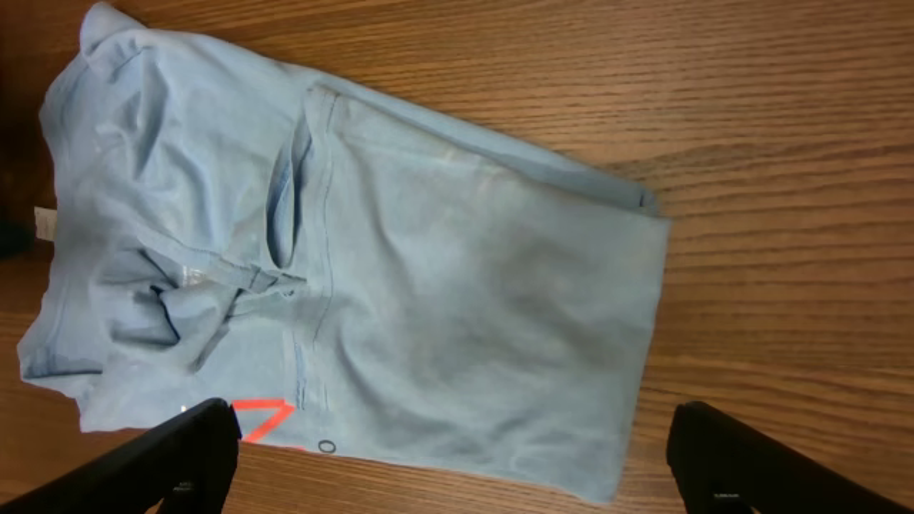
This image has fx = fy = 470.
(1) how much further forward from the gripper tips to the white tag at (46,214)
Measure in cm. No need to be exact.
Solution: 28 centimeters more.
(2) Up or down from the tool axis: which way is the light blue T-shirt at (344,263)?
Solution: Go down.
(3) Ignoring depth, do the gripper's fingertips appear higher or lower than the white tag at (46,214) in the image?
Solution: The gripper's fingertips are lower in the image.
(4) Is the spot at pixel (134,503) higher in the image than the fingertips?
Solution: No.
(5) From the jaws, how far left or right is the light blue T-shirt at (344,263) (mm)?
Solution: Approximately 74 millimeters left.
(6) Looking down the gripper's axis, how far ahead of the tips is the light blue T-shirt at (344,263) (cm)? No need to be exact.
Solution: Roughly 21 centimeters.
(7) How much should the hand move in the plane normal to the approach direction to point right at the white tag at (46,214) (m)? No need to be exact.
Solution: You'd move 0.34 meters left and 0.06 meters down.
